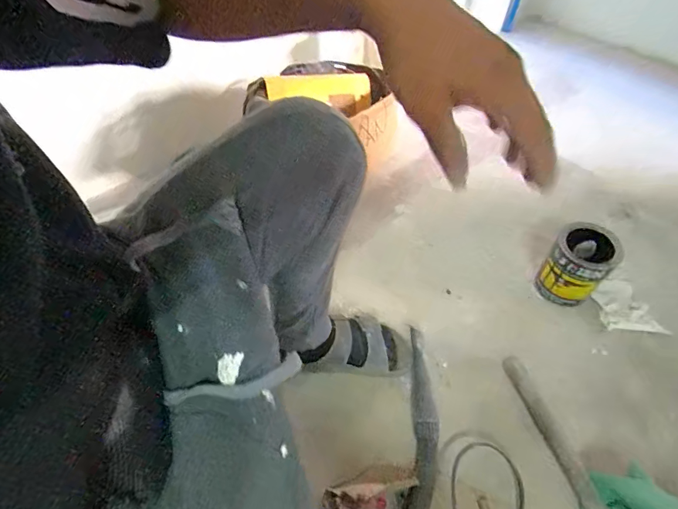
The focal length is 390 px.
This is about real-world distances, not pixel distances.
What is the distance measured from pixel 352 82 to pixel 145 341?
72.2 centimetres

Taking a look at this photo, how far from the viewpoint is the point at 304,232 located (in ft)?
1.323

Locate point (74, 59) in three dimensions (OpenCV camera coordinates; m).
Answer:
(-0.190, -0.140, 0.281)

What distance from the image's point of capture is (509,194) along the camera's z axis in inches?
36.38

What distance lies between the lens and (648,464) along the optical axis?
22.41 inches

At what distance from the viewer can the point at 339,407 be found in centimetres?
64.7

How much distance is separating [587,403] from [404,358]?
29.6 cm

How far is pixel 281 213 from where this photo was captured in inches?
15.23

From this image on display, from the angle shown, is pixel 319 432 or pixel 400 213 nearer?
pixel 319 432

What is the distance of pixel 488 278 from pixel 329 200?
1.707ft

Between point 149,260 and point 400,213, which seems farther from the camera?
point 400,213

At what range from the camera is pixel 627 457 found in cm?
57.3

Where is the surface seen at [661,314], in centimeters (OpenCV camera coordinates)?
(59.0, 11.0, 71.5)

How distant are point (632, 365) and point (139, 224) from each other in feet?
2.590

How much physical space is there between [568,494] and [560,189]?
62.5cm

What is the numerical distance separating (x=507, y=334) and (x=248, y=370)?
54.6cm

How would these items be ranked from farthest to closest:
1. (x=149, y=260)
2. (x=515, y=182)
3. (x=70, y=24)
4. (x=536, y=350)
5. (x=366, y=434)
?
1. (x=515, y=182)
2. (x=536, y=350)
3. (x=366, y=434)
4. (x=149, y=260)
5. (x=70, y=24)

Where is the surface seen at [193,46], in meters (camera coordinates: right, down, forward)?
(-0.281, -0.403, 0.757)

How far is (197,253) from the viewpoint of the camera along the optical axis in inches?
13.73

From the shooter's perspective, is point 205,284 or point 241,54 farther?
point 241,54

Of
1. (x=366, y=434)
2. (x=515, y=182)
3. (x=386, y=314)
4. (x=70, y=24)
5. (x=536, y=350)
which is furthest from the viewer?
(x=515, y=182)

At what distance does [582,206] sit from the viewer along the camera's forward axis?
895mm

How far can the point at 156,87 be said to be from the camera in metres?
0.855
